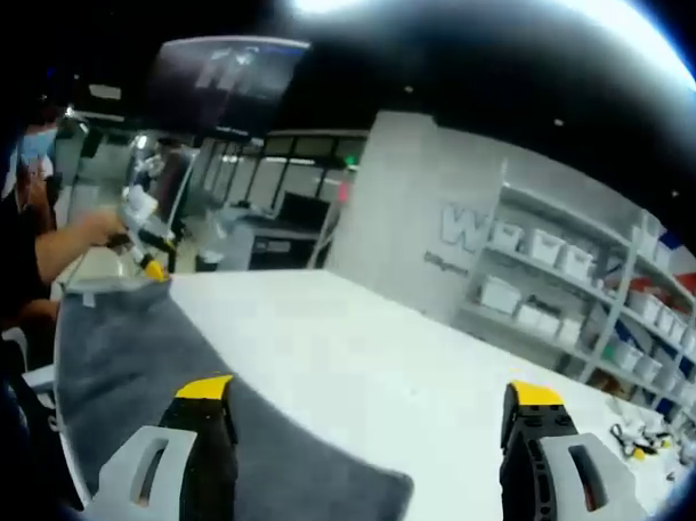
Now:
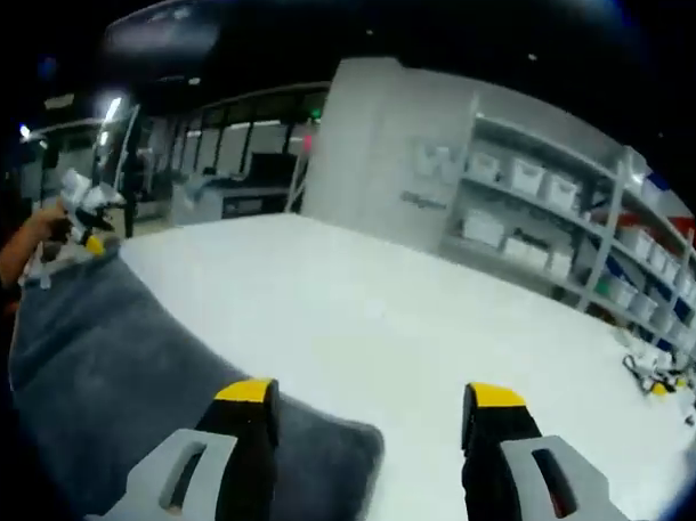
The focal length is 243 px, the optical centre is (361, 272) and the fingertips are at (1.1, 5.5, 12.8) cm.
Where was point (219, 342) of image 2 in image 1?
[274, 395]
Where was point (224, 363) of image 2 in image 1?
[286, 417]
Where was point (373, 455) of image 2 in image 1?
[401, 501]
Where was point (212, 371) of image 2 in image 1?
[281, 427]
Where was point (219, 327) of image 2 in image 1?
[267, 379]
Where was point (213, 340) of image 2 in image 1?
[267, 392]
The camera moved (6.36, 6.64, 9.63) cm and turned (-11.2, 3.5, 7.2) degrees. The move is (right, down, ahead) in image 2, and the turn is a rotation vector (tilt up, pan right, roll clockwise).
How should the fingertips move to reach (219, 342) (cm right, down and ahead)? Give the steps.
In image 1: (274, 395)
Lens distortion: too large to triangulate
Estimated depth ≈ 25.9 cm
Right of the camera ≈ -17.9 cm
Down from the camera ≈ 8.8 cm
Offset = (right, down, depth) − fingertips = (-17.9, 8.8, 25.9) − (1.1, 5.5, 12.8) = (-19.0, 3.3, 13.1) cm
Between the fingers? no
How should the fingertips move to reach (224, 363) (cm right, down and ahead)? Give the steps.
In image 1: (286, 417)
Lens distortion: too large to triangulate
Estimated depth ≈ 22.4 cm
Right of the camera ≈ -15.2 cm
Down from the camera ≈ 10.0 cm
Offset = (right, down, depth) − fingertips = (-15.2, 10.0, 22.4) − (1.1, 5.5, 12.8) = (-16.3, 4.5, 9.6) cm
Between the fingers? no
